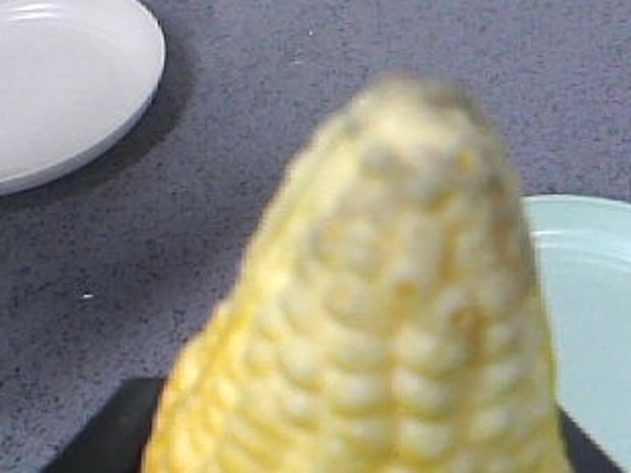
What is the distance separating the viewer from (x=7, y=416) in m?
0.474

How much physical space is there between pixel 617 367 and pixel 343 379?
39.4 cm

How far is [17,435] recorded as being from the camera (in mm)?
468

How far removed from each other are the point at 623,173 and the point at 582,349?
128 millimetres

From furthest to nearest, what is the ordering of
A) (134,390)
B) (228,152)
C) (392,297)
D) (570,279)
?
1. (228,152)
2. (570,279)
3. (134,390)
4. (392,297)

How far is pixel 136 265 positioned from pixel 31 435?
0.103 m

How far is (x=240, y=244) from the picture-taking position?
1.744ft

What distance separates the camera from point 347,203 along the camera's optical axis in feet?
0.262

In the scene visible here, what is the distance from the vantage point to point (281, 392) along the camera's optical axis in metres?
0.077

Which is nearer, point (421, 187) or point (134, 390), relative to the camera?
point (421, 187)

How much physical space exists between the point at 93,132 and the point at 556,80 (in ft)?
0.895

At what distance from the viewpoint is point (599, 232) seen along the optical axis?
484 millimetres

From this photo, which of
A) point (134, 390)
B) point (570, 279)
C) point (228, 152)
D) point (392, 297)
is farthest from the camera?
point (228, 152)

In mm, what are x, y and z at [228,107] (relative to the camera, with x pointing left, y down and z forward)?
(52, -78, 612)

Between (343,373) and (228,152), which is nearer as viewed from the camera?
(343,373)

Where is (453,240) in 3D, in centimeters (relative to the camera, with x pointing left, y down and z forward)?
(-1.0, 0.0, 7.4)

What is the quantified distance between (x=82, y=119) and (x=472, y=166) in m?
0.547

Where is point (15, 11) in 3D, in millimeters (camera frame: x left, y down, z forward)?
(199, -151, 678)

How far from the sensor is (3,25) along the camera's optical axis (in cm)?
67.5

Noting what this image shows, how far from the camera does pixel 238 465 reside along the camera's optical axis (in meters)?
0.080

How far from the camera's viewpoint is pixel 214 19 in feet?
2.219

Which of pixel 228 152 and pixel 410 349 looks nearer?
pixel 410 349
